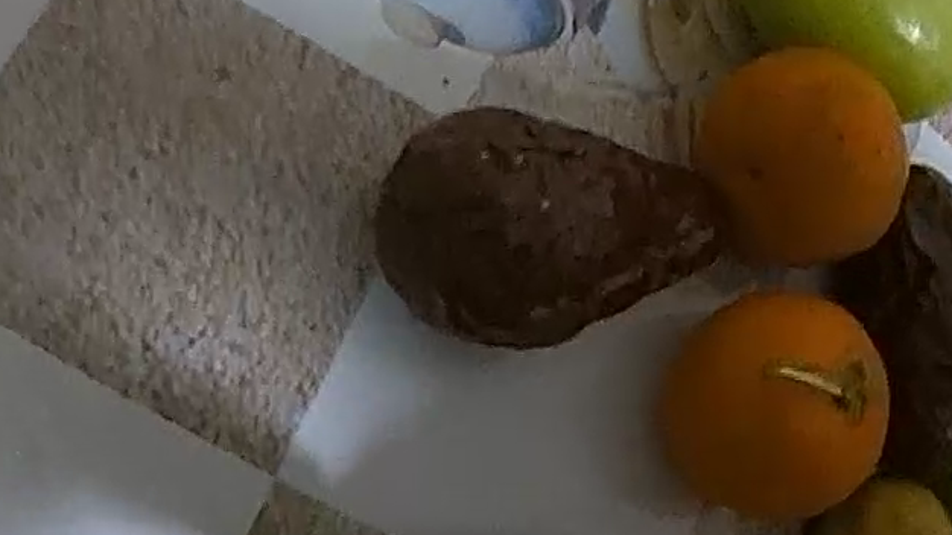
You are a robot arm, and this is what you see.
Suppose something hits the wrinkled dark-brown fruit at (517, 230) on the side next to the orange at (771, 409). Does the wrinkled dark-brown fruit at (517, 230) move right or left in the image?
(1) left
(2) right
(1)
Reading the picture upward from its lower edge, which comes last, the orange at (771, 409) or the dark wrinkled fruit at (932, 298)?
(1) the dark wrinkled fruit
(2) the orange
(1)
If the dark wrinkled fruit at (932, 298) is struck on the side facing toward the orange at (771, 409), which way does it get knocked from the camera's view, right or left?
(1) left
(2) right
(2)
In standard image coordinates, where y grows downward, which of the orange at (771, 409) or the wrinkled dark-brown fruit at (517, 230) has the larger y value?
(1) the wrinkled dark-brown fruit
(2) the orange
(2)
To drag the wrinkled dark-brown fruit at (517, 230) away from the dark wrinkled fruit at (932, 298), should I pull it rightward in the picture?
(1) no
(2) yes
(1)
